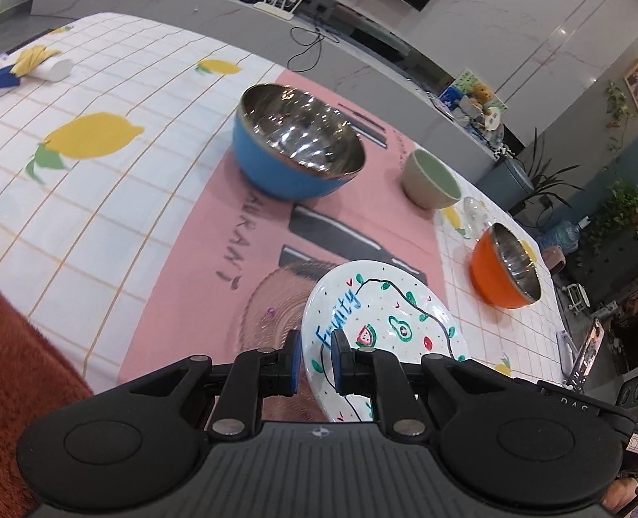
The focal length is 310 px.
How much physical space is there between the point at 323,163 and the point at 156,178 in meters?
0.156

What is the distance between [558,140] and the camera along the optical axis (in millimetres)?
1526

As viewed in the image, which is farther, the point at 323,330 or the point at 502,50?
the point at 502,50

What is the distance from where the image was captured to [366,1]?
1.141 m

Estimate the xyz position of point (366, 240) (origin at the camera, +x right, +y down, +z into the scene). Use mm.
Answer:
(50, -19, 320)

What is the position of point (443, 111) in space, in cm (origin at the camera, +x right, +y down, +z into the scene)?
(67.2, -79.9, 142.5)

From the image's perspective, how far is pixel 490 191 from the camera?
1.516 metres

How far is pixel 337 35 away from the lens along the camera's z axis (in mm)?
1289

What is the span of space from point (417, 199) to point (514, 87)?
5.575 feet

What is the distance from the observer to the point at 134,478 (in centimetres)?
3.7

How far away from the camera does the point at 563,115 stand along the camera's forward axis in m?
1.385

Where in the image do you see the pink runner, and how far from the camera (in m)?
(253, 219), 0.258 m

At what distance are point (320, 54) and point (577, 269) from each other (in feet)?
8.930

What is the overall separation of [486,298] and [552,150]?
6.684ft

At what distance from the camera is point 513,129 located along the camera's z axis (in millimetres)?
1575

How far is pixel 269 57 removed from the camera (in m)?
1.212

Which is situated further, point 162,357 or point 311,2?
point 311,2

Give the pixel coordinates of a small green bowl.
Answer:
(432, 185)

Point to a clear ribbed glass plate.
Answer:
(273,306)

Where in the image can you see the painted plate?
[385, 318]

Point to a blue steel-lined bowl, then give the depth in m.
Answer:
[297, 142], 0.285 m

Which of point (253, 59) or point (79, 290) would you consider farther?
point (253, 59)
